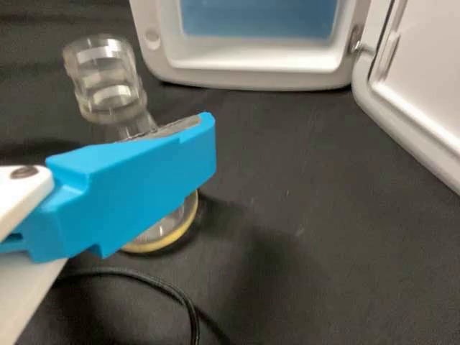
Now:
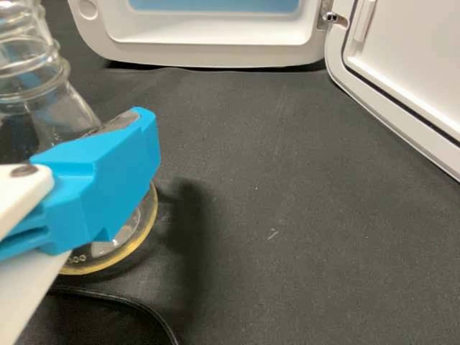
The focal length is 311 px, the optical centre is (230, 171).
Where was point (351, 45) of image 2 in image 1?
[376, 73]
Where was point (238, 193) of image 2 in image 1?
[272, 197]
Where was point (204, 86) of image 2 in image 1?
[244, 105]
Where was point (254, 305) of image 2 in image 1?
[283, 282]
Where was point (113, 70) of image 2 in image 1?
[167, 89]
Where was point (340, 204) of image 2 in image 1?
[358, 210]
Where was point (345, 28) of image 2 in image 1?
[371, 59]
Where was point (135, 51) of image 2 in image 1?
[188, 75]
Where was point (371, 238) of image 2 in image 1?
[383, 238]
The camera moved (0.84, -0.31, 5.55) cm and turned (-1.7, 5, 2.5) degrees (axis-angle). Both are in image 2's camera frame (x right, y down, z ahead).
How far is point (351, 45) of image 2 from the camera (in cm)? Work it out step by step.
In image 1: (376, 73)
Lens distortion: small
Without the rotation = (376, 73) rotated by (1.7, -5, -2.5) degrees = (341, 61)
Shift in y = 61 − 45 = 16 px
Pixels from centre = 61 − 171 = -110 px
Depth = (focal length × move down − pixels from centre × move ahead) / shift = (311 × (-0.31) − (-110) × 5.55) / 16 = (-96.41 − (-610.5)) / 16 = 514.09 / 16 = 32.1 cm
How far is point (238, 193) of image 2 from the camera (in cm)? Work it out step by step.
In image 1: (272, 197)
Lens distortion: small
Without the rotation = (272, 197) rotated by (1.7, -5, -2.5) degrees = (245, 186)
Shift in x = 245 − 238 = 7 px, too small to triangulate
Depth ≈ 24.0 cm
